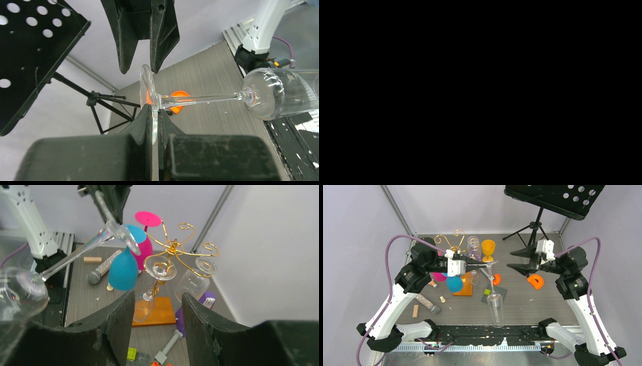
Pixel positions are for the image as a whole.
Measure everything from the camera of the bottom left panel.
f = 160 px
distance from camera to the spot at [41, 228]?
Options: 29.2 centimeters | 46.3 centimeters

46.3 centimeters

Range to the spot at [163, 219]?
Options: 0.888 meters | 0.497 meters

0.888 meters

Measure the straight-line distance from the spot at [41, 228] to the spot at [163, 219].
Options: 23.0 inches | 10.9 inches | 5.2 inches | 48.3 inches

23.0 inches

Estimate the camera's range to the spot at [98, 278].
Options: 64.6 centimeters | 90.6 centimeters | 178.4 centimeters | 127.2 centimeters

64.6 centimeters

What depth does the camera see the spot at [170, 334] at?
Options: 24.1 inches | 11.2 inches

24.1 inches

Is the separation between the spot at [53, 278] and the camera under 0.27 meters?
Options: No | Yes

No

